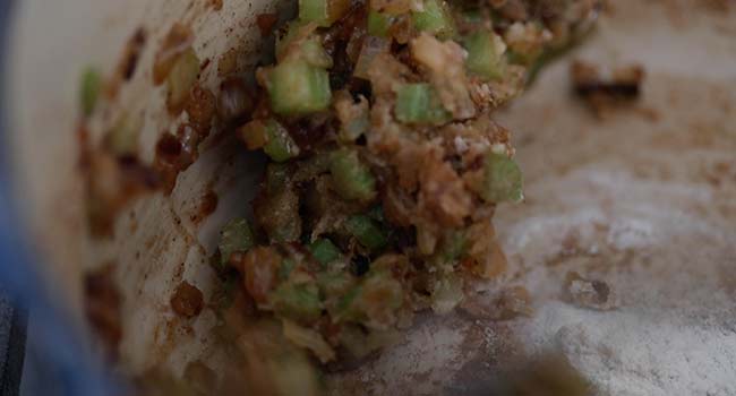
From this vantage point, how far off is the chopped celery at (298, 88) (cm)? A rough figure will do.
approximately 19 cm
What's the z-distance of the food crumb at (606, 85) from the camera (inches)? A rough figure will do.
approximately 10 in
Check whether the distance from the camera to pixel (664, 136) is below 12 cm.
no
